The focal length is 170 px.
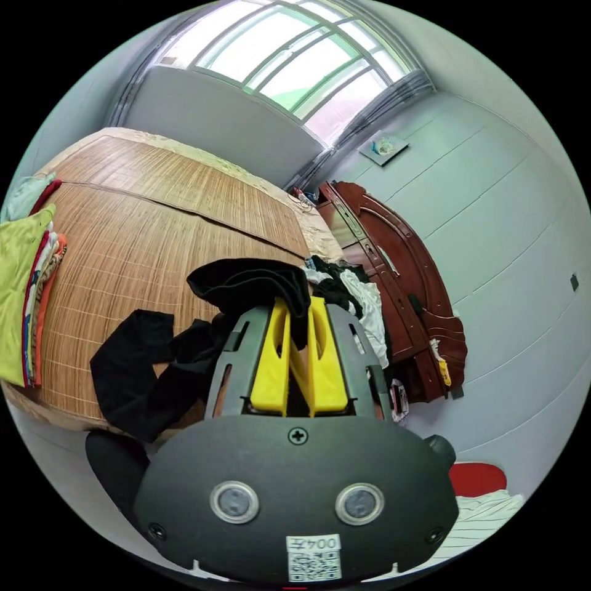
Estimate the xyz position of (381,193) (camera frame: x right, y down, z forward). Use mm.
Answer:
(1280, -1660, 2237)

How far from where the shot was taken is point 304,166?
2.883m

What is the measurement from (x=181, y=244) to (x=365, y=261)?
177.1 cm

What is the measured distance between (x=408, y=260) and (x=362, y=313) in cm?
103.8

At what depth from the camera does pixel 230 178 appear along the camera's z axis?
1.342 meters

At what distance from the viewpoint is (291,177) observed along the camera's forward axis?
305.0 cm

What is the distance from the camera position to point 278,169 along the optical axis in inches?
110.39

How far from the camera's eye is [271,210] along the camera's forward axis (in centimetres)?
155.2

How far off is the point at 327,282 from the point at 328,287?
1.92 inches

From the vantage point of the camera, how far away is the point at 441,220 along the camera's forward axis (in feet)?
5.124

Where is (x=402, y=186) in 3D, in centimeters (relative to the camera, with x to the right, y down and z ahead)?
(151.8, -166.7, 196.8)

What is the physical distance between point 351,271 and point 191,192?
1.546 metres

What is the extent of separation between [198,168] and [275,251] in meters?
1.036

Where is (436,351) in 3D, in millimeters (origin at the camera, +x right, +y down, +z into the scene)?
(1292, 483, 1285)

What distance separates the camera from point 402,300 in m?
1.469

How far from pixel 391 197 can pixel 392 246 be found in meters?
0.957

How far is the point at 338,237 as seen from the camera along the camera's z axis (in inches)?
86.92

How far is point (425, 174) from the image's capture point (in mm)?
1686

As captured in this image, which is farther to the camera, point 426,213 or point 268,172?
point 268,172

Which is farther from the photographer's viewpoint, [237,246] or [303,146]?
[303,146]

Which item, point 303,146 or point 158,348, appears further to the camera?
point 303,146

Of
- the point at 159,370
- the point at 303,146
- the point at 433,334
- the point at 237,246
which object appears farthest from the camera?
the point at 303,146

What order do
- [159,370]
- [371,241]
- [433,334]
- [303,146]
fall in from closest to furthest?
1. [159,370]
2. [433,334]
3. [371,241]
4. [303,146]
